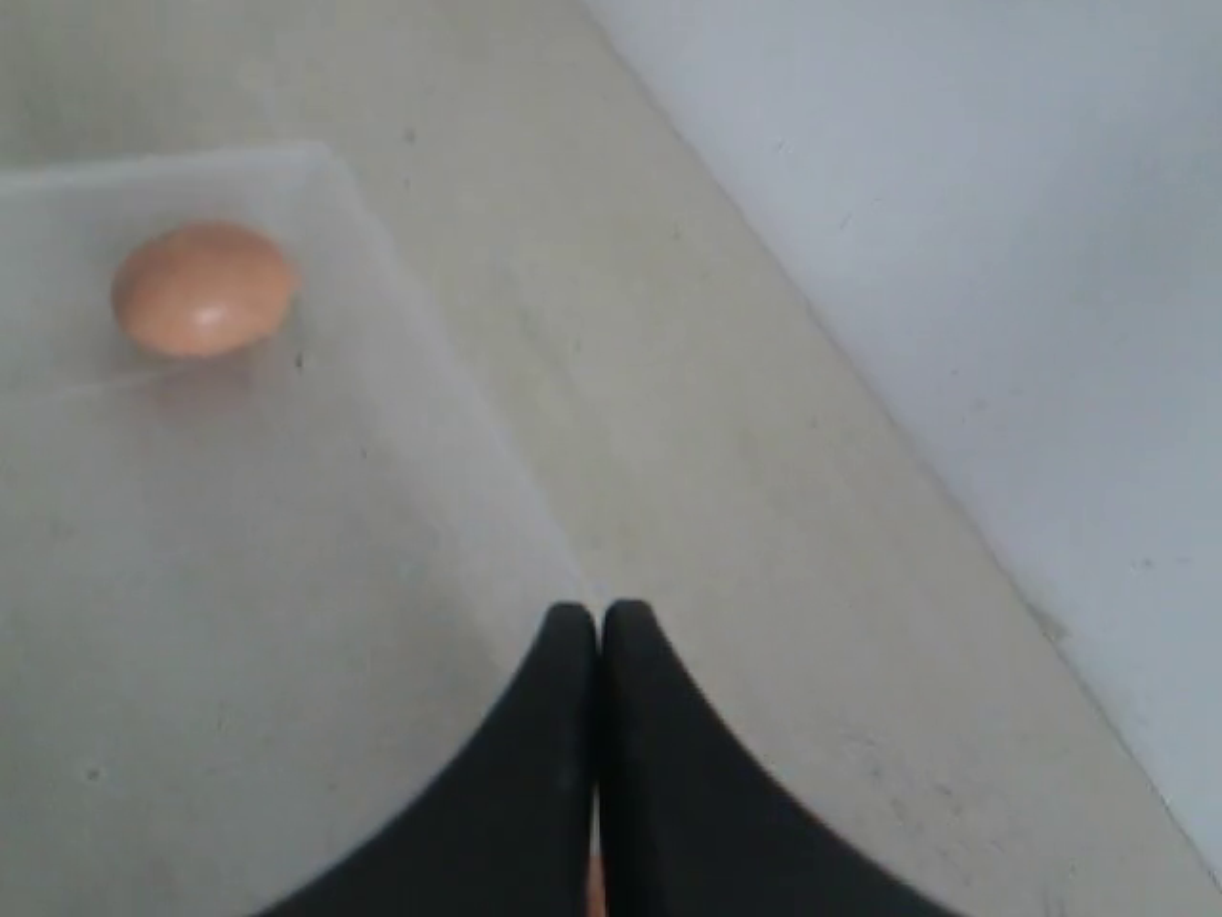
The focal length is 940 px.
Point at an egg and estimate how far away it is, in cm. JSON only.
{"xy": [205, 289], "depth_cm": 29.7}
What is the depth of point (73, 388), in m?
0.308
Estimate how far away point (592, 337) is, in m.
0.427
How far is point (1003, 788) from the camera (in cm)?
41.1
